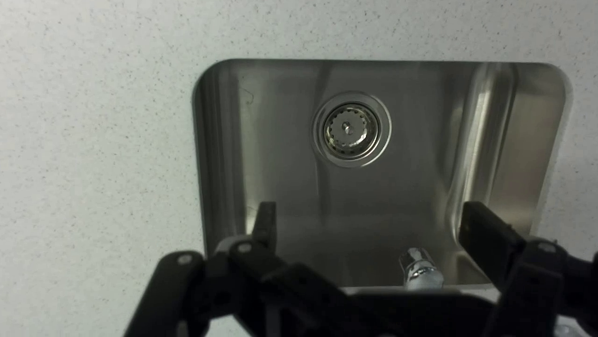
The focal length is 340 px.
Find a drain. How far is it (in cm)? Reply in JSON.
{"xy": [352, 118], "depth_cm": 51.7}
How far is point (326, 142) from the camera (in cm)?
52.4
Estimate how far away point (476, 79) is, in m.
0.48
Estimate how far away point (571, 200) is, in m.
0.39
